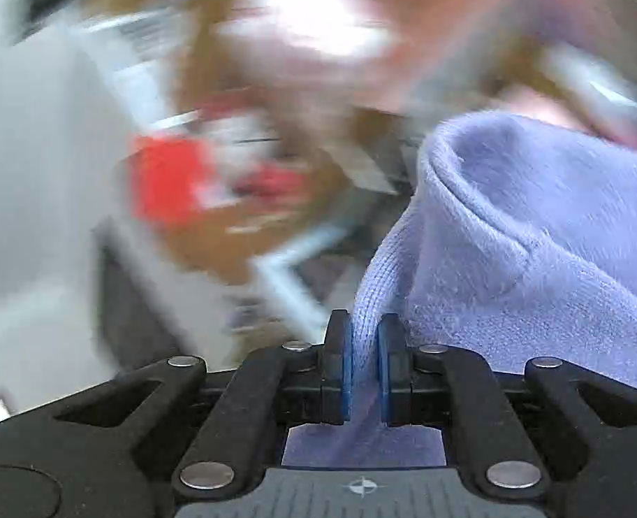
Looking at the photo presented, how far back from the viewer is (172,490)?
58 millimetres

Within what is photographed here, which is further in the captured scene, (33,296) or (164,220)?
(33,296)

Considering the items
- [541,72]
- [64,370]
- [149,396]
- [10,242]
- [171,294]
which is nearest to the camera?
[149,396]

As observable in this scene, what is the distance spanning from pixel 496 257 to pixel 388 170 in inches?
15.38

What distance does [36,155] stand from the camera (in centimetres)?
224.8

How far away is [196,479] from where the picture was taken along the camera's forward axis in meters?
0.060

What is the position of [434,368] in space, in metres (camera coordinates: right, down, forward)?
(0.022, 0.021, 0.097)

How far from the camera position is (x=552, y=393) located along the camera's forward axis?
0.245 ft

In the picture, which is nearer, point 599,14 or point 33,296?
point 599,14

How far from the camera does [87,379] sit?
2949mm

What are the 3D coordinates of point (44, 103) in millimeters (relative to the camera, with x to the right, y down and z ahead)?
(-1247, -659, 2042)

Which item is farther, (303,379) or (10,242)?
(10,242)

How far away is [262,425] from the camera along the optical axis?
7.3 cm

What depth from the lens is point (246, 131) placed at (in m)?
0.689

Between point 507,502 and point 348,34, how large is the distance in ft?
1.462

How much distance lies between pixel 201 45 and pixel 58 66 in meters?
1.737

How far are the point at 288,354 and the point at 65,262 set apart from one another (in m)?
3.196

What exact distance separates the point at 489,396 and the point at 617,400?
0.070 feet

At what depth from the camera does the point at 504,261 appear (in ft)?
0.422

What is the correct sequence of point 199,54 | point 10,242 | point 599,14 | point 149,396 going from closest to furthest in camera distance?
point 149,396 < point 599,14 < point 199,54 < point 10,242

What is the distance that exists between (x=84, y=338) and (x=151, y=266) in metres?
1.353

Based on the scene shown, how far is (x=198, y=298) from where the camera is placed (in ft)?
5.986

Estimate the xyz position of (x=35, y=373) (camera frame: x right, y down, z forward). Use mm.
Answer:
(-1778, 758, 2898)
